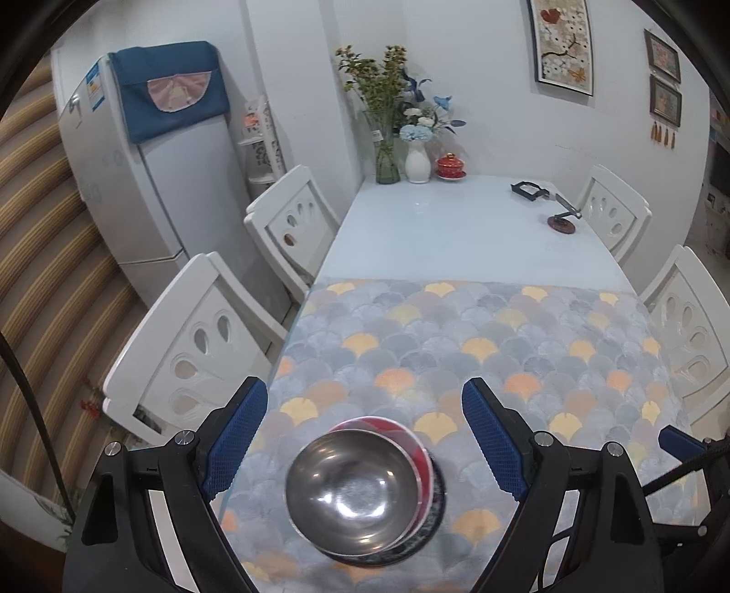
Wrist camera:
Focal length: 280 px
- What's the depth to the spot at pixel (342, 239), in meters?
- Approximately 0.712 m.
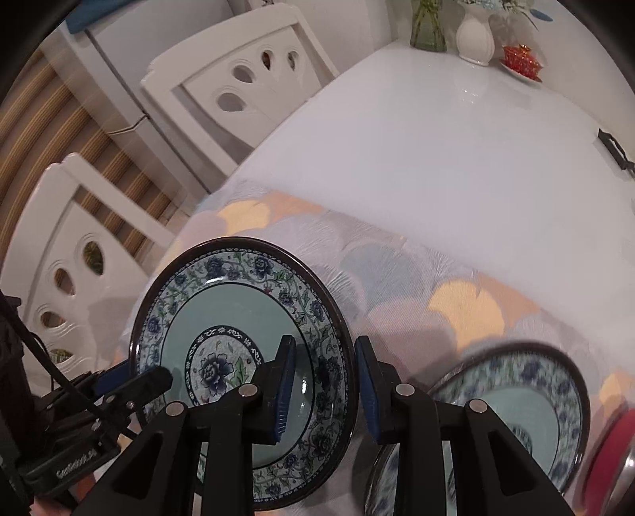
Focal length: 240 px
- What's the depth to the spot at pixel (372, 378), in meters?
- Approximately 0.084 m.
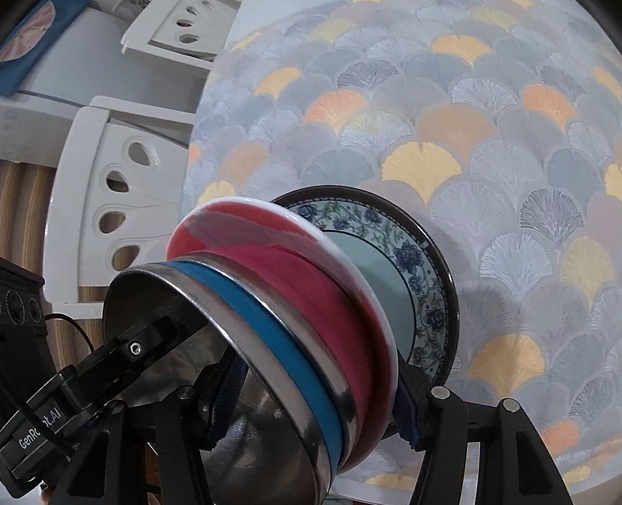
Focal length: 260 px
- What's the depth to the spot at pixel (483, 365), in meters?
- Approximately 0.126 m.
